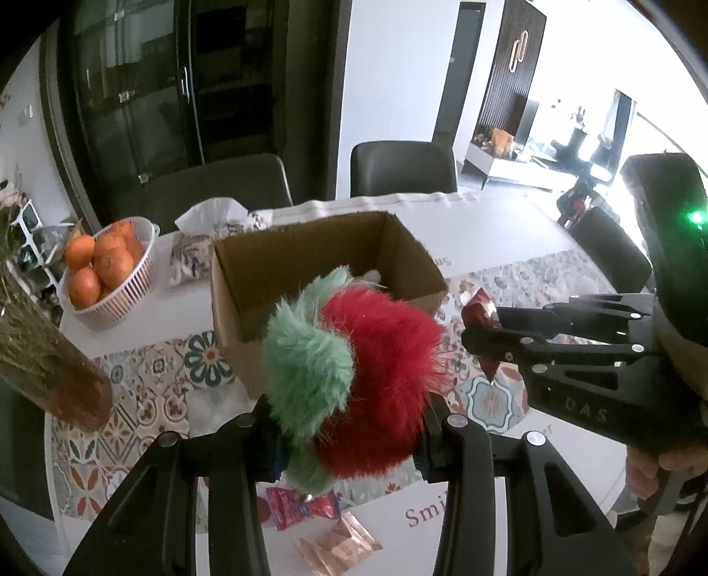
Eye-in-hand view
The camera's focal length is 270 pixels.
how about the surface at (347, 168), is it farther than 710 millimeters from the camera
yep

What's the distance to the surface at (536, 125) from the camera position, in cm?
212.1 centimeters

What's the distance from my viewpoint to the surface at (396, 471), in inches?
11.3 inches

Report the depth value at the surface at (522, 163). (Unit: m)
2.176 meters

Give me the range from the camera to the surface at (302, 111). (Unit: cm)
125.5 centimeters

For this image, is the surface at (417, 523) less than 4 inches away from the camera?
nope

